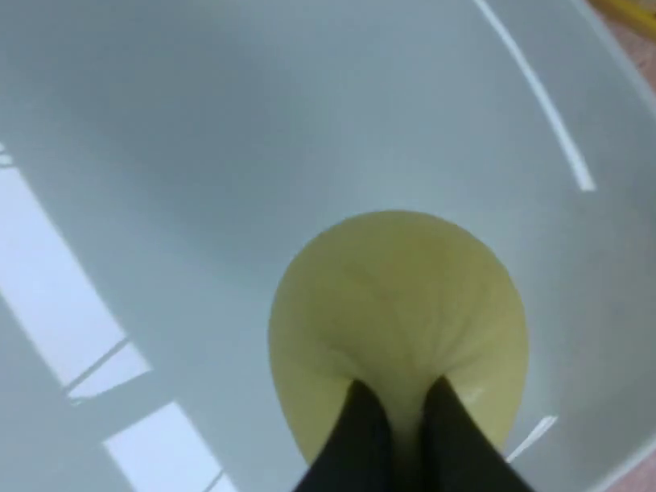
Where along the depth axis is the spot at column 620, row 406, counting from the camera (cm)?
Around 17.5 cm.
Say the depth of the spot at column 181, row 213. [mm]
About 220 mm from the camera.
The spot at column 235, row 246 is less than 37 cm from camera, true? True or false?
true
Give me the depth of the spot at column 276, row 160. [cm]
About 21.1 cm from the camera.
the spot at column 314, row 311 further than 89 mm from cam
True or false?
true
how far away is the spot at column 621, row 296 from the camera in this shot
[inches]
Estimated at 7.1 in.
